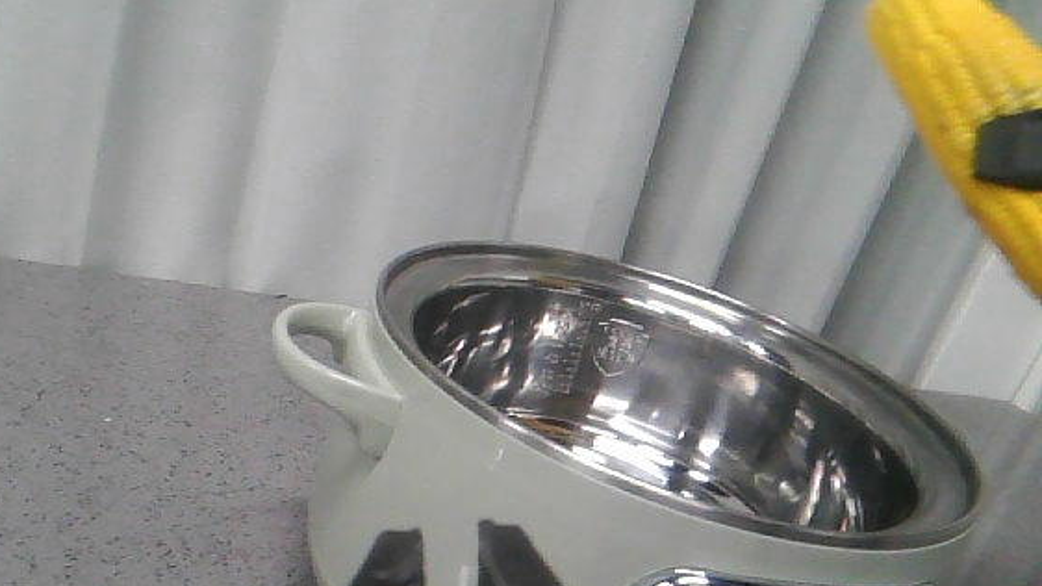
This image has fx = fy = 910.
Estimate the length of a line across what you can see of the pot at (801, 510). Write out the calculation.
True size ≈ 23.1 cm
Edge pixels: (316, 485), (971, 530)
Apparent size = sqrt((971 - 316)^2 + (530 - 485)^2) = 657 px
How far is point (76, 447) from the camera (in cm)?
44.5
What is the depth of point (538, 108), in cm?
65.4
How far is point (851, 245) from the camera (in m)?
0.767
